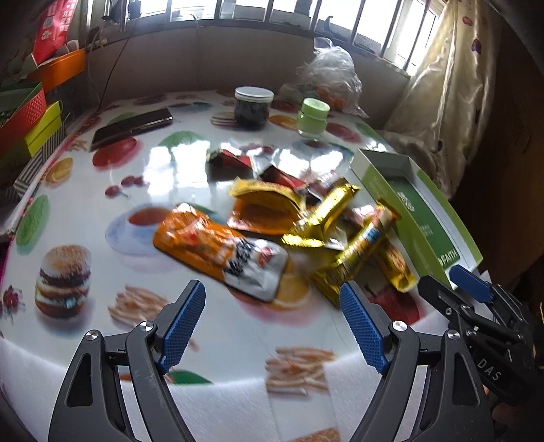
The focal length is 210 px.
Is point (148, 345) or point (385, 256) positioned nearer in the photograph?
point (148, 345)

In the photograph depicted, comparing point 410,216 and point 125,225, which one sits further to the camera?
point 410,216

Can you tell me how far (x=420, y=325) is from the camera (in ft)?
0.524

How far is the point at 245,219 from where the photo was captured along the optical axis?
0.675ft

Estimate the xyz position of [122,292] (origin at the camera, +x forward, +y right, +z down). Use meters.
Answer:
(0.141, -0.128, 0.055)

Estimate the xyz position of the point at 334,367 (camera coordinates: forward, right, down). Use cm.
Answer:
(13.2, 5.0, 10.9)

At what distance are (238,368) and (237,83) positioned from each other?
0.635 metres

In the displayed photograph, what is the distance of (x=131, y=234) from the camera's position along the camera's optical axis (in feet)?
0.575

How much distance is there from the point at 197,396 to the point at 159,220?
165 mm

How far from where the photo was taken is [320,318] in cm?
16.2

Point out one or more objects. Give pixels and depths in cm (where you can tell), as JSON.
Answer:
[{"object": "orange-and-white packet", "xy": [221, 250], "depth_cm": 17.4}, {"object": "curtain", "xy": [452, 85]}, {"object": "dark phone", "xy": [133, 128], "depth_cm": 28.0}, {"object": "box", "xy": [418, 211], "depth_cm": 27.8}, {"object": "green-lidded jar", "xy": [313, 117], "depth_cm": 32.2}, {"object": "clear plastic bag", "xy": [330, 75]}]

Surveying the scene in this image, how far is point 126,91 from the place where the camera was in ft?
1.266

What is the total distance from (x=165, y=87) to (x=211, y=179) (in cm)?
44.7

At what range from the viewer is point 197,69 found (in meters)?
0.429

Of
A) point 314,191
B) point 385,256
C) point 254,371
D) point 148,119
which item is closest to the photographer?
point 254,371

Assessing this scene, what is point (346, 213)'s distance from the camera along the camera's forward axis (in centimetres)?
22.5

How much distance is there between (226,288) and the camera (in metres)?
0.165

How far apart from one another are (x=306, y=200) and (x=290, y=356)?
156 mm
